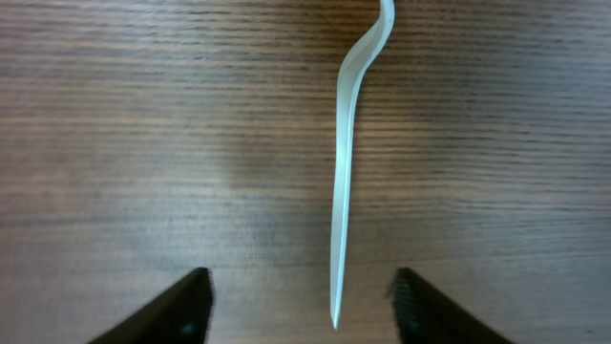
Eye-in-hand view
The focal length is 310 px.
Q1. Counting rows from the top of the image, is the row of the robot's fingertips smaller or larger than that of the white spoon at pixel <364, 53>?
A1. larger

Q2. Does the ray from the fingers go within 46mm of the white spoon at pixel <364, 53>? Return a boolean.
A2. false

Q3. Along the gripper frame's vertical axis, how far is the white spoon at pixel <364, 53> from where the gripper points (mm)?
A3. 63mm up

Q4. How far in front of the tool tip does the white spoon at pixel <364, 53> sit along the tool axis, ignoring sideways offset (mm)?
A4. about 33mm

